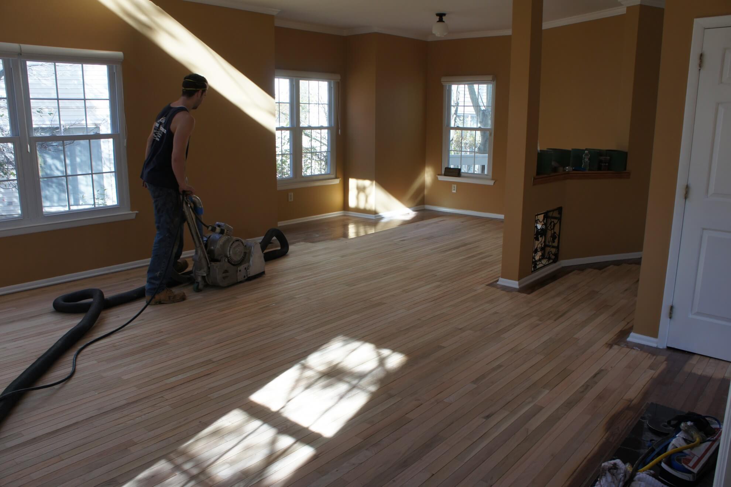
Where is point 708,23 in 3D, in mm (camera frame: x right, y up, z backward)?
(2087, 1335, -3465)

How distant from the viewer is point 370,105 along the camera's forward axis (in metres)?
8.42

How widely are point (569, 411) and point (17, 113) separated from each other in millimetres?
4817

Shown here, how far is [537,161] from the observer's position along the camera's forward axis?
17.8 feet

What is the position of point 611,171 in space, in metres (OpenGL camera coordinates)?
(2.60, 0.76, -6.02)

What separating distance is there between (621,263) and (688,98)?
286 cm

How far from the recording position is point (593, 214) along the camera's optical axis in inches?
238

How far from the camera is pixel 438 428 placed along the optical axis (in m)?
2.84

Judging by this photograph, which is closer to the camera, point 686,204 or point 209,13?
point 686,204

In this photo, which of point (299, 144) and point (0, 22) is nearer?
point (0, 22)

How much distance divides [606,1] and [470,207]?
3685 millimetres

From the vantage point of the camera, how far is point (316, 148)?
854cm

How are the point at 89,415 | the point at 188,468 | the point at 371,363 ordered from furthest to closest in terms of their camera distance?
the point at 371,363 > the point at 89,415 > the point at 188,468

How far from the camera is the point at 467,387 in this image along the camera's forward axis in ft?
10.7

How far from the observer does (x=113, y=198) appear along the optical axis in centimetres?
554

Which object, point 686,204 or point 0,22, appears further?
point 0,22

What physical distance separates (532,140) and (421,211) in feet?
14.8

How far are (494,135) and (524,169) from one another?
3757 mm

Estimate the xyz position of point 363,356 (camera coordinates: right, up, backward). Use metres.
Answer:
(-0.01, -0.73, -3.69)

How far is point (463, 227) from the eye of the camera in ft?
26.6

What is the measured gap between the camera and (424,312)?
14.9 ft

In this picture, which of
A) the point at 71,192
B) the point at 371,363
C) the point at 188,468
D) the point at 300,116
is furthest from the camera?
the point at 300,116

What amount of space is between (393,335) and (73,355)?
2.12 m
